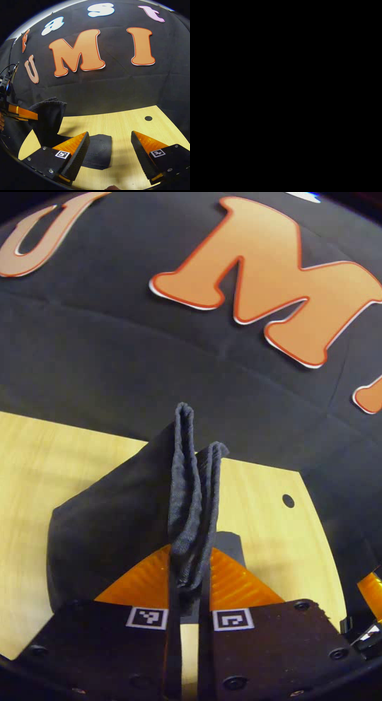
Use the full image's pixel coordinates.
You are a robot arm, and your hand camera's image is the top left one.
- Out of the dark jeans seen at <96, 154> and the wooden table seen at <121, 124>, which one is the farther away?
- The wooden table
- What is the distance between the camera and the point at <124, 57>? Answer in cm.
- About 42.2 cm
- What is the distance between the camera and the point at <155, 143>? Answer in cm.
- About 7.7 cm
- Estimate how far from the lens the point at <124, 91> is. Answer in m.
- About 0.537 m
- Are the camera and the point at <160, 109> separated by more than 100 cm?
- No
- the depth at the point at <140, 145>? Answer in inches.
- About 3.3 in
